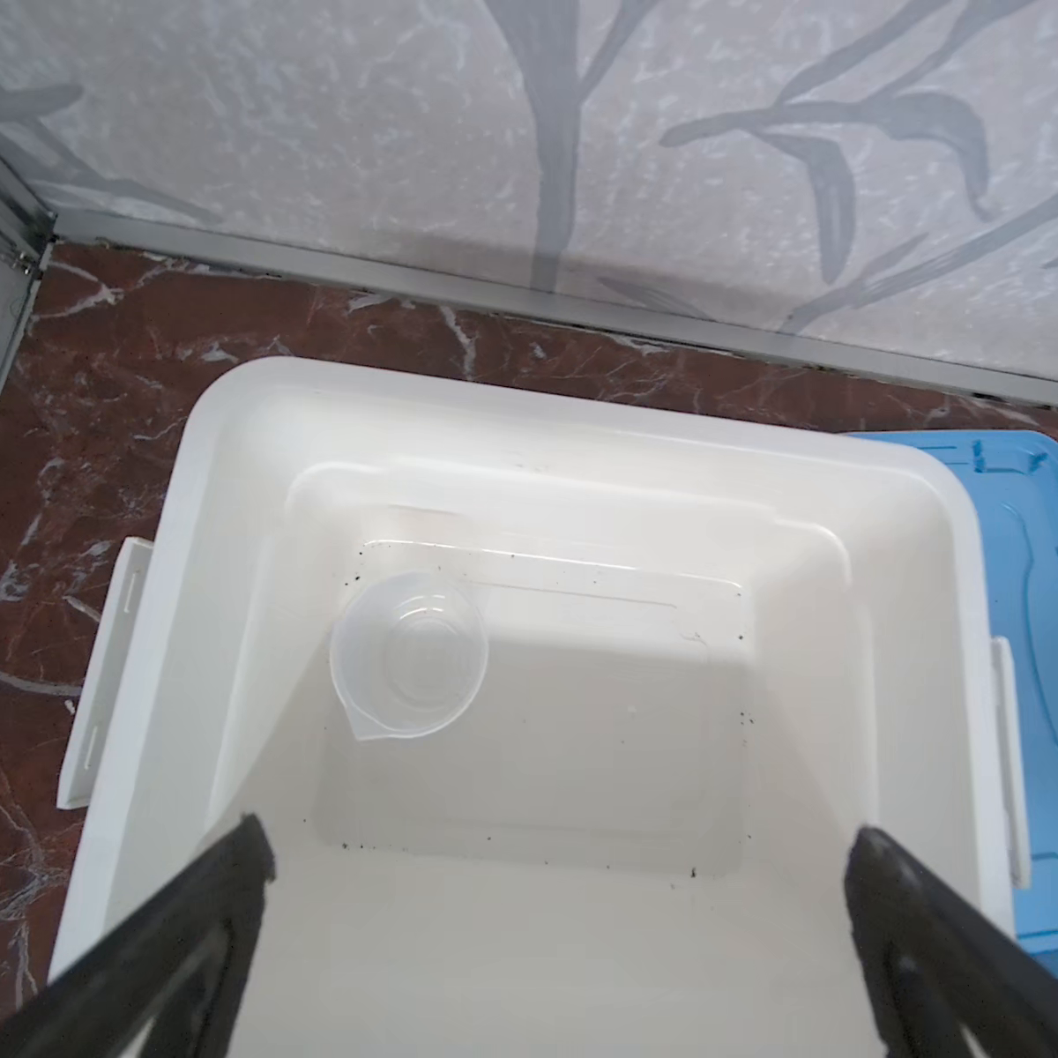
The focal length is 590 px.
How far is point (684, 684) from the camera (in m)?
0.394
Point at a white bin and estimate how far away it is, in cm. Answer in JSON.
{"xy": [560, 879], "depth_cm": 36.1}
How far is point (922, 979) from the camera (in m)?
0.075
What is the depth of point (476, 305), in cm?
45.7
